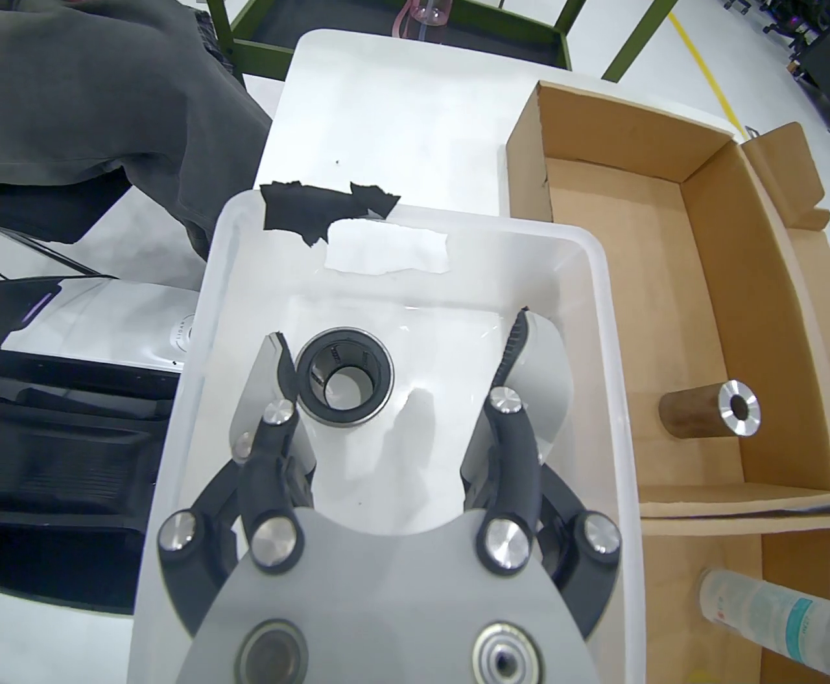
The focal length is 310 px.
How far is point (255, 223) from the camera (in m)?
0.162
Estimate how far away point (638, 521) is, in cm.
12.6
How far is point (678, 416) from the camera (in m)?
0.228
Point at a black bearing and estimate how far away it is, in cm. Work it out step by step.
Location: (382, 378)
Opposite edges: (342, 327), (348, 428)
Apparent size = √((348 - 342)² + (428 - 327)²) = 101 px
True size ≈ 5.2 cm
Depth = focal length · true size / apparent size = 310 · 5.2 / 101 = 16.0 cm
